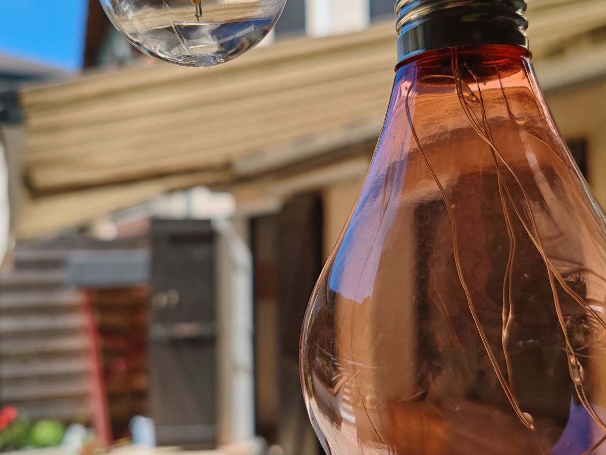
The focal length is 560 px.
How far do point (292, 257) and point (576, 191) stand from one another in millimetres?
3582

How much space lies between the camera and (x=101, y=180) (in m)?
2.63

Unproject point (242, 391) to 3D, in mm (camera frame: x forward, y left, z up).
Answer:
(4618, 506, -1362)

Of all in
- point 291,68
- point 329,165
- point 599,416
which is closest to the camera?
point 599,416

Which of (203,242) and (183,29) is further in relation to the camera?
(203,242)

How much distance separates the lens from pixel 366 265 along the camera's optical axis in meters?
0.26

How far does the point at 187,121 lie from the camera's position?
219 cm

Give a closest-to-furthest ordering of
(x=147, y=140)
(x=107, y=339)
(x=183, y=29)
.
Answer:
1. (x=183, y=29)
2. (x=147, y=140)
3. (x=107, y=339)

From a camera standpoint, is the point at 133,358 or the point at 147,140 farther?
the point at 133,358

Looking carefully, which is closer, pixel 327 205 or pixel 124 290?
pixel 327 205

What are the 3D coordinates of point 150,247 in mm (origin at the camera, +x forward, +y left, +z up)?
(4677, 1281, -168)

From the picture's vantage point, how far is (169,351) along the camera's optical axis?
15.2ft

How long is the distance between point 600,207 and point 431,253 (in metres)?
0.09

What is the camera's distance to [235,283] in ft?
15.3

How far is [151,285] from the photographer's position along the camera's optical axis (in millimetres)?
4626

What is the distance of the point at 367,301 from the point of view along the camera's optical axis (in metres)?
0.25

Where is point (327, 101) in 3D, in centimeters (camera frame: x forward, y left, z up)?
(220, -10, 50)

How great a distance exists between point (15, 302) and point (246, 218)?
3156 mm

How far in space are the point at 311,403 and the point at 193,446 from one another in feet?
15.4

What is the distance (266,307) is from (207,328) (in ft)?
1.76

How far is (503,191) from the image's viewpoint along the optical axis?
10.0 inches

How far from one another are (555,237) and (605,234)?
0.10ft

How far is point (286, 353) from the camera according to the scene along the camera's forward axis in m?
3.93
